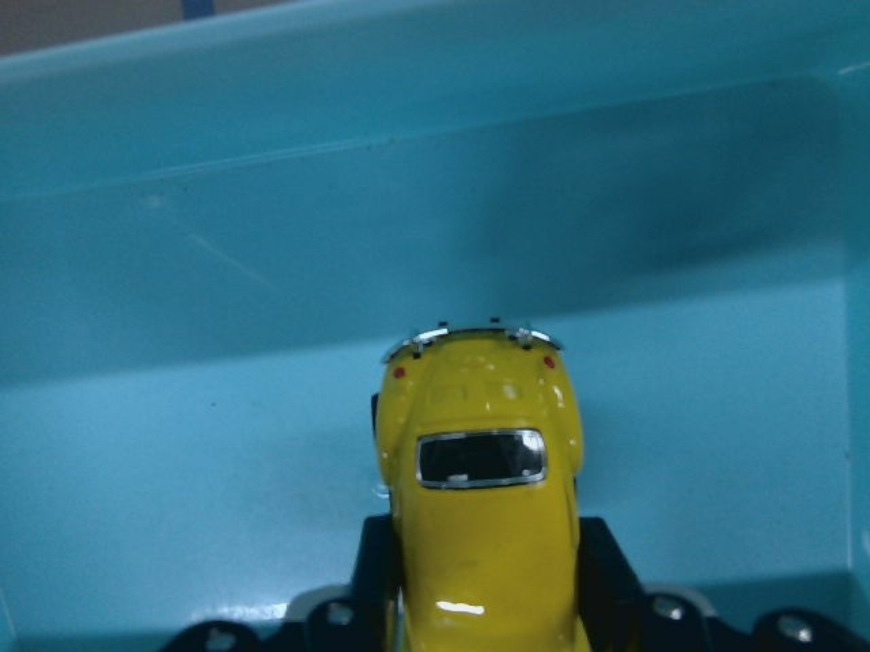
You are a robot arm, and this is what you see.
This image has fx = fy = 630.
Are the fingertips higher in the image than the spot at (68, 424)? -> No.
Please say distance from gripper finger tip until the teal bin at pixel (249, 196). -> 12.6 cm.
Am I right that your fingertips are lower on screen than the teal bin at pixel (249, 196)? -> Yes.
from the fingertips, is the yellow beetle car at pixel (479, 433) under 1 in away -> No.
